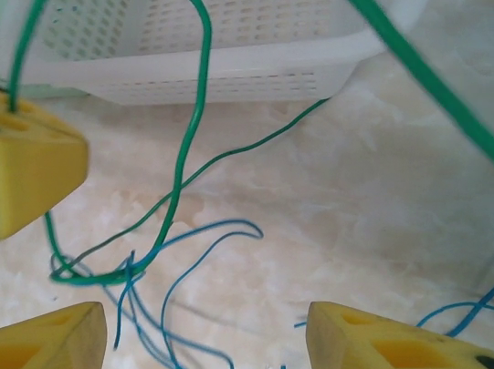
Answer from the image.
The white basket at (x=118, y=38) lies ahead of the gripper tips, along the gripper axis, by 0.288 m.
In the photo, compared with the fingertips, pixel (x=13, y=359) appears lower.
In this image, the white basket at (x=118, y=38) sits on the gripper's left.
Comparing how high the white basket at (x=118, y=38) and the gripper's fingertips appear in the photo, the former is higher.
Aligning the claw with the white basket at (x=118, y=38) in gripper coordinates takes 0.079 m left and 0.050 m up.
